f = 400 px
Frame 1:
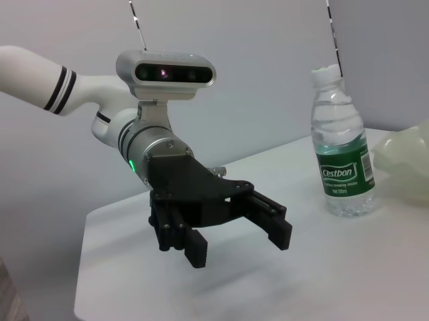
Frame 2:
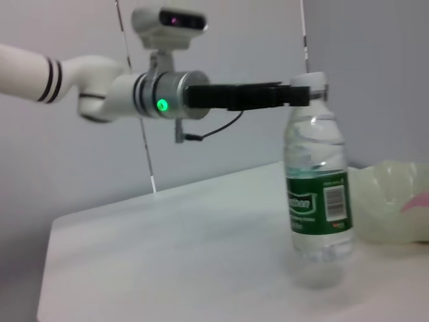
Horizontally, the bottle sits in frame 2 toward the right.
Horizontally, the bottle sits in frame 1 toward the right.
